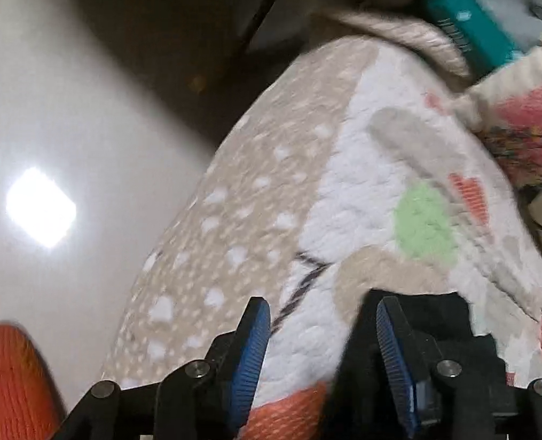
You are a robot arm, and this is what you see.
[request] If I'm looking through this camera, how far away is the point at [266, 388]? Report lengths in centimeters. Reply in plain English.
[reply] The depth of the point at [266, 388] is 17.3 cm.
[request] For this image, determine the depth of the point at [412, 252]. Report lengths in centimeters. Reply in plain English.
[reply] Measured from the camera, the point at [412, 252] is 25.1 cm away.
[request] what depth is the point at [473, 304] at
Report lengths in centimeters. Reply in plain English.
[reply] The camera is separated from the point at [473, 304] by 28.9 cm.
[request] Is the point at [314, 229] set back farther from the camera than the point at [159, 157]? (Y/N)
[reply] N.
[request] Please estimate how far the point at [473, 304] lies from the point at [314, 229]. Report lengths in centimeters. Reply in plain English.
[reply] The vector from the point at [473, 304] to the point at [314, 229] has a length of 21.1 cm.
